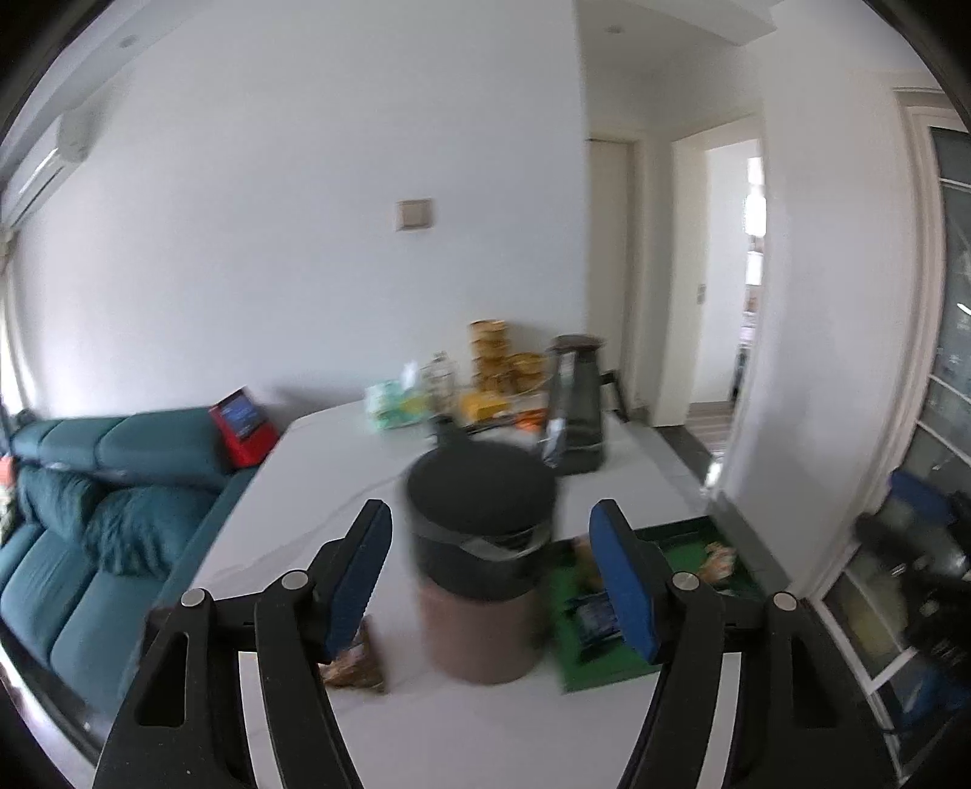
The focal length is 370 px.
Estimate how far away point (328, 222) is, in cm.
86.6
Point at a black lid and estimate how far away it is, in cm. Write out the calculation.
Position in the image: (483, 488)
Edge pixels: (406, 488), (556, 488)
Span in pixels = 556 - 406 = 150 px
Real span ~ 10.8 cm
Depth = focal length * real span / span in pixels = 370 * 10.8 / 150 = 26.6 cm
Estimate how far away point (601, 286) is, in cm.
232.1
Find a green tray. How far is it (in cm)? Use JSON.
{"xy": [683, 541], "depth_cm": 48.0}
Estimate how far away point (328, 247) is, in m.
0.90
